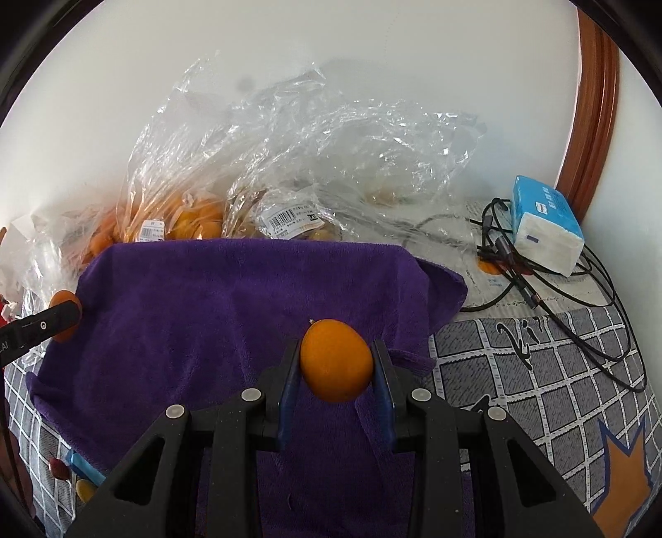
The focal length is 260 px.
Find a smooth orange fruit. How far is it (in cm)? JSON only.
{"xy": [336, 359], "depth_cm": 9.6}
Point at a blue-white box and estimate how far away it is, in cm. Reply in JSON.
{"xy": [548, 234], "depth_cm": 20.1}
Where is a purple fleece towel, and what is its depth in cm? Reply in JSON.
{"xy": [182, 322], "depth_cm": 18.4}
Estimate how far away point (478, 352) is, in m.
0.159
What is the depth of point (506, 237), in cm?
24.4
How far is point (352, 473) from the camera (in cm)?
11.4
